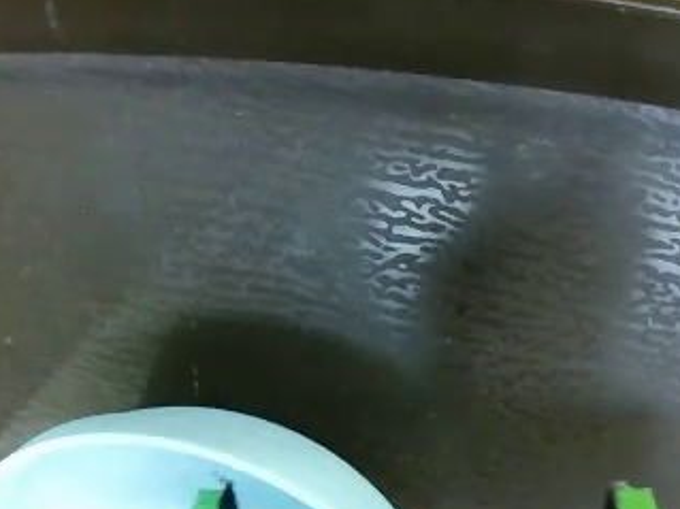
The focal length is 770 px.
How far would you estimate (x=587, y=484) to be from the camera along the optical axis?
167mm

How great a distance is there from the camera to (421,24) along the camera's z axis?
0.138 meters

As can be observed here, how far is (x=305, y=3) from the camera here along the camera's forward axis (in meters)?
0.138

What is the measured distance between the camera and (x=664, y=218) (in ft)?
0.496

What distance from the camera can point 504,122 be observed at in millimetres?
154

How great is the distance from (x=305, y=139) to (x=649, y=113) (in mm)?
72

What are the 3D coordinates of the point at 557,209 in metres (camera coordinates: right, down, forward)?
(0.045, -0.010, 0.156)

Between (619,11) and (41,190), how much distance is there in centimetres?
13.5

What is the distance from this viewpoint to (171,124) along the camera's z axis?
169 mm

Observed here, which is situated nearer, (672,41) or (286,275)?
(672,41)

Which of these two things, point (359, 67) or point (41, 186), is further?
point (41, 186)

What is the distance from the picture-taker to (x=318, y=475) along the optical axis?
0.128 m

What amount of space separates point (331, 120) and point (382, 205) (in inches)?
0.83

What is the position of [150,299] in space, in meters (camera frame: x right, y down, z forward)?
(-0.045, 0.010, 0.179)

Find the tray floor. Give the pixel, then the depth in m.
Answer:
[574,216], 0.155 m

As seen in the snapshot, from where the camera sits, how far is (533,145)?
0.154 metres

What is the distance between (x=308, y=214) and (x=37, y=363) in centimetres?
8.4

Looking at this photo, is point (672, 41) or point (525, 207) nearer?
point (672, 41)
